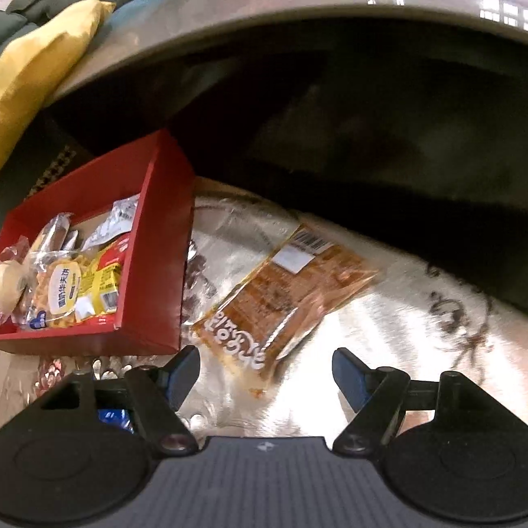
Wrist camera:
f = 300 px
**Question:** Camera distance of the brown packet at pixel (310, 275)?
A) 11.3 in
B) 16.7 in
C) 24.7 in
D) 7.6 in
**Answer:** D) 7.6 in

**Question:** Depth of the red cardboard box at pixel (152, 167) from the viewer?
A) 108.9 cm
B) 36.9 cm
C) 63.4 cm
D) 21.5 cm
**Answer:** D) 21.5 cm

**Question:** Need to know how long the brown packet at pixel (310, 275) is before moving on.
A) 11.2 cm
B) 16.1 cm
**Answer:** A) 11.2 cm

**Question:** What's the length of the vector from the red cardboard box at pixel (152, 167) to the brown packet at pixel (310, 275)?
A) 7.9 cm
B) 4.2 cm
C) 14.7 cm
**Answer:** C) 14.7 cm

